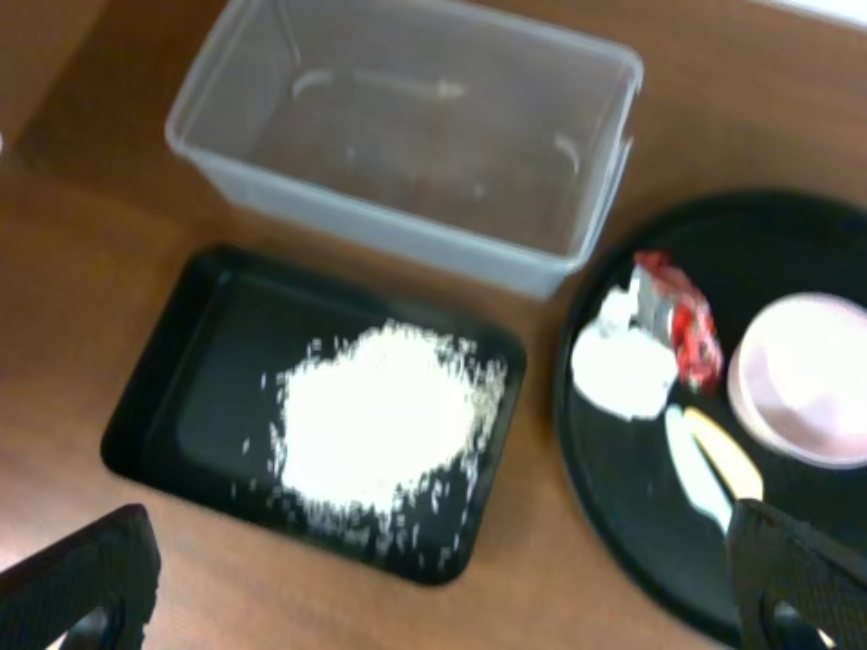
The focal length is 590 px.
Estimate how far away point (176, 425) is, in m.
0.447
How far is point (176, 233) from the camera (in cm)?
49.8
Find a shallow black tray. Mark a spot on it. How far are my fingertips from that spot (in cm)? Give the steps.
Where the fingertips would meet: pixel (439, 533), depth ≈ 9.5 cm
Shallow black tray: pixel (250, 309), depth ≈ 47.5 cm
Forward = object depth - fingertip depth = 47.5 - 9.5 = 38.0 cm
Right of the fingertips ≈ -15.7 cm
Down from the fingertips ≈ -4.7 cm
Total distance = √(forward² + right² + down²) = √(38.0² + (-15.7)² + (-4.7)²) = 41.4 cm
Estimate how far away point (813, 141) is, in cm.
52.6
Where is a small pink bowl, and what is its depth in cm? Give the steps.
Location: (811, 358)
Opposite edges: (817, 295), (817, 464)
Size in pixels = 464 - 295 = 169 px
Actual size ≈ 12.5 cm
Depth = focal length · actual size / size in pixels = 590 · 12.5 / 169 = 43.6 cm
